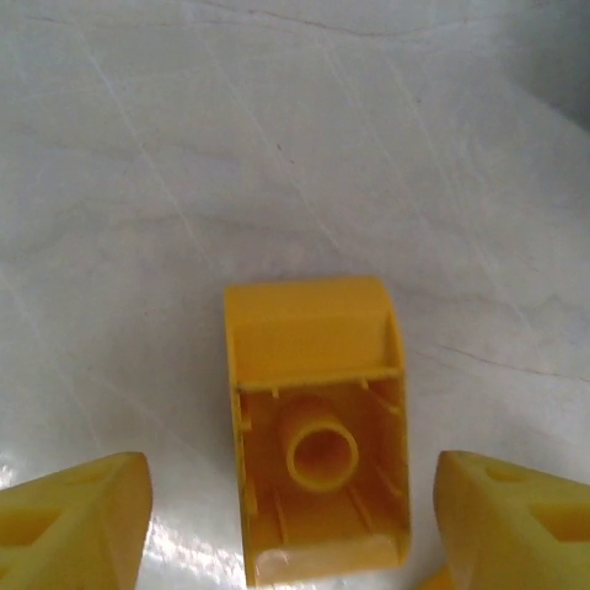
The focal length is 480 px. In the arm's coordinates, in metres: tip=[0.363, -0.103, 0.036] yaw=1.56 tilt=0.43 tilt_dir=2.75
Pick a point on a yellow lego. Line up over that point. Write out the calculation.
Yellow lego: at (314, 419)
Where the gripper would land: (292, 479)
Offset right in the picture: about 0.004 m
Offset up in the picture: about 0.013 m
Picture right, in the arm's axes = (cos(yaw), sin(yaw)) = (cos(1.56), sin(1.56)) = (0.011, 1.000)
Picture up, in the arm's axes = (-sin(yaw), cos(yaw)) = (-1.000, 0.011)
Move = offset right * picture right + offset up * picture up = 0.004 * (0.011, 1.000) + 0.013 * (-1.000, 0.011) = (-0.013, 0.004) m
Target = tip + move = (0.363, -0.103) + (-0.013, 0.004) = (0.350, -0.099) m
Distance to move = sqrt((-0.013)^2 + 0.004^2) = 0.014 m
Lined up before moving (within 0.02 m)? 0.014 < 0.02, so yes
